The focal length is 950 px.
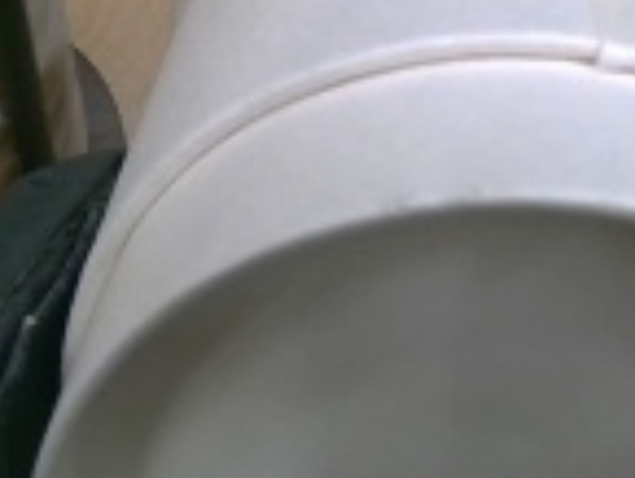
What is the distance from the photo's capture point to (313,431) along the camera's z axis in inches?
2.99

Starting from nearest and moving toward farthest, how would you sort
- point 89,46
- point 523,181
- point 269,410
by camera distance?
1. point 523,181
2. point 269,410
3. point 89,46

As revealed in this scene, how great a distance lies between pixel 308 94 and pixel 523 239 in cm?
1.8

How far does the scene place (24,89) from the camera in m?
0.159

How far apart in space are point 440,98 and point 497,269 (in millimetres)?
15

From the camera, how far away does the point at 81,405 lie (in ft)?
0.216

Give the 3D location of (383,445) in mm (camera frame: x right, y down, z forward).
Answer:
(5, 16, 76)

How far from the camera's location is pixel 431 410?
0.242ft

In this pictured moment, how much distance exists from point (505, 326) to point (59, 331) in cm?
3.6

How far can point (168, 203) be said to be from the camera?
68 mm

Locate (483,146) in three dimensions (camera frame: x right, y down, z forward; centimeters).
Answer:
(1.0, -0.6, 5.7)

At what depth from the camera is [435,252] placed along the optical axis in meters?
0.068

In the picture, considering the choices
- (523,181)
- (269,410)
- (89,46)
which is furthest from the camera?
(89,46)

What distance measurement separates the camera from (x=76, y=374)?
0.067m

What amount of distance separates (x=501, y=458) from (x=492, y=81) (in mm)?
31

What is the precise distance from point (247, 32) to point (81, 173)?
27 millimetres

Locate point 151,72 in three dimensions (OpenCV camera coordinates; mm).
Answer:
(-44, -45, 256)

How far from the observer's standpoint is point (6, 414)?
0.235ft

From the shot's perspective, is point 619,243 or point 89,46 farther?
point 89,46

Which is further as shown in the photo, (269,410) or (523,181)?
(269,410)

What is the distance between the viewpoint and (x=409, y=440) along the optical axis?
75 millimetres
